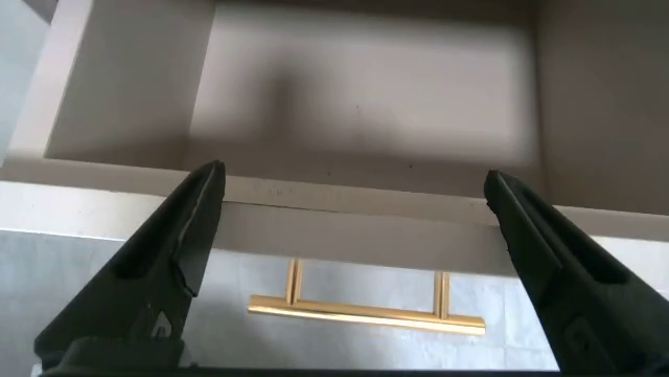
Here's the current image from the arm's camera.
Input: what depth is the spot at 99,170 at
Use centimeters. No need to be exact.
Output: about 16 centimeters
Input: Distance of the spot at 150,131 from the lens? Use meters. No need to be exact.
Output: about 0.25 meters
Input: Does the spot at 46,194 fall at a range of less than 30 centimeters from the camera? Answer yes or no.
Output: yes
